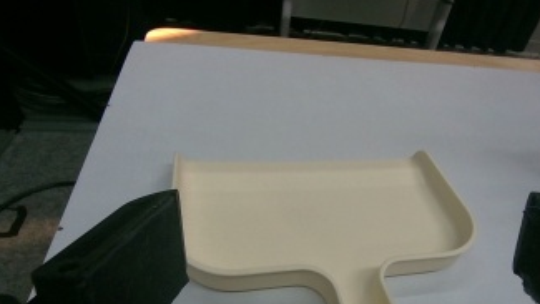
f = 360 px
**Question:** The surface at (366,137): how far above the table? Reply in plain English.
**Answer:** Its height is 0mm.

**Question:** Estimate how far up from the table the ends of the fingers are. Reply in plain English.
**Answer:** The tips are 82mm up.

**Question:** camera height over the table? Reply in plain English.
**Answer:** The camera is at 162mm.

